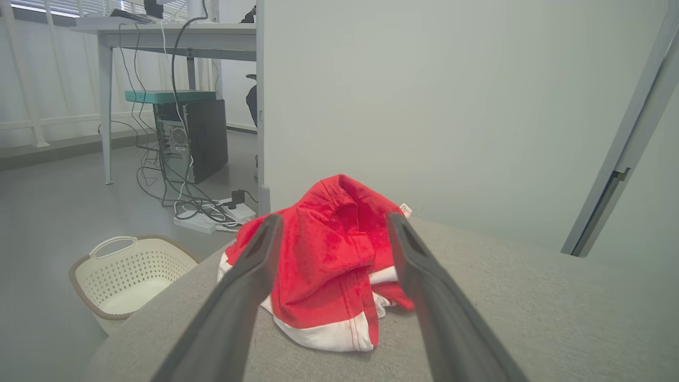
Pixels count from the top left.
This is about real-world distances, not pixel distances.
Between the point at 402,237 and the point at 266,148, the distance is 89.6cm.
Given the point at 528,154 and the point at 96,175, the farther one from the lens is the point at 96,175.
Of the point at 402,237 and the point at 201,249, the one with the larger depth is the point at 201,249.
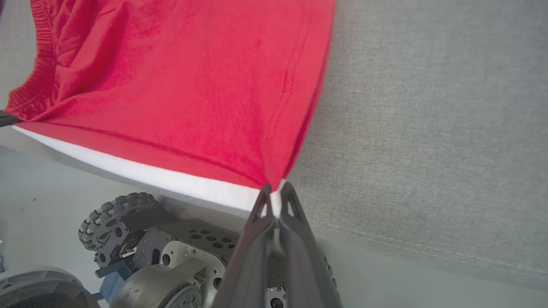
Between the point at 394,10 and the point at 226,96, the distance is 12.5cm.
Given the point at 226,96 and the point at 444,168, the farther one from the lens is the point at 226,96.
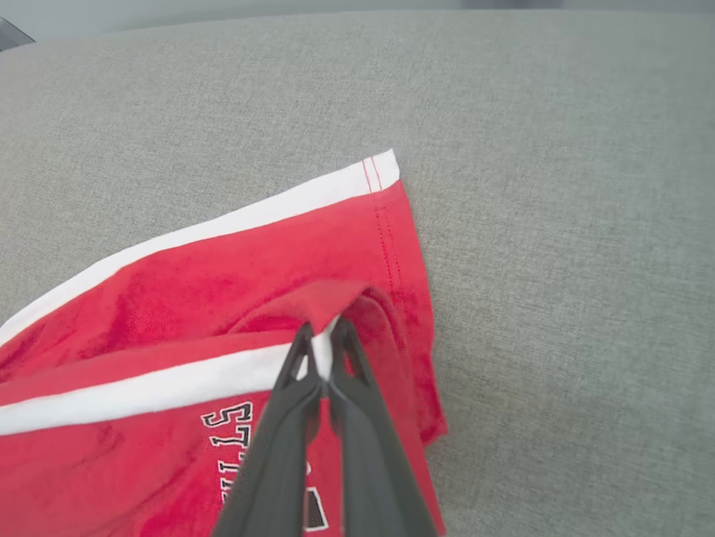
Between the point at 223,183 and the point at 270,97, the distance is 6.7cm.
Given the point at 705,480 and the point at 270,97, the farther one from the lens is the point at 270,97.
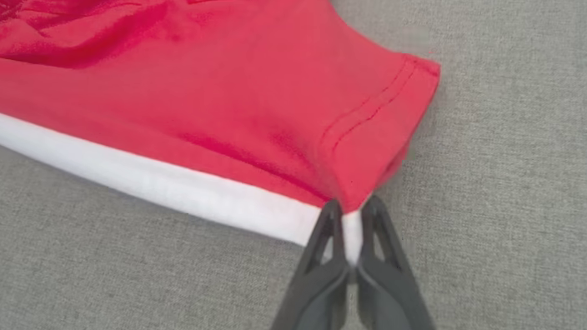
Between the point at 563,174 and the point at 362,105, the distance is 9.1cm.
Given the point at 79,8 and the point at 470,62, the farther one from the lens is the point at 79,8.
